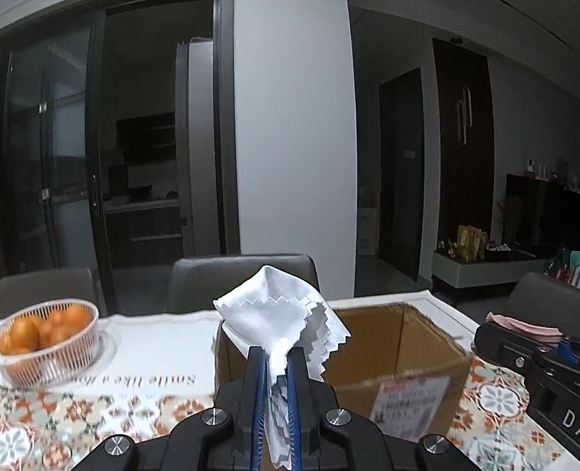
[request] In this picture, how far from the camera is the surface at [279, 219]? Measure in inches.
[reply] Roughly 60.0 in.
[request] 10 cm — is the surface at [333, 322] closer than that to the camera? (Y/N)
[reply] N
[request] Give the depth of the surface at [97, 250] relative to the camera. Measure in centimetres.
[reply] 146.8 cm from the camera.
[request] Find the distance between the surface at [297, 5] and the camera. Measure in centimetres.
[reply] Roughly 132.2 cm from the viewpoint.
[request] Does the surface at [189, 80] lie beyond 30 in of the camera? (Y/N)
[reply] Y
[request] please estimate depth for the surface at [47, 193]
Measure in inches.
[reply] Approximately 53.7 in.
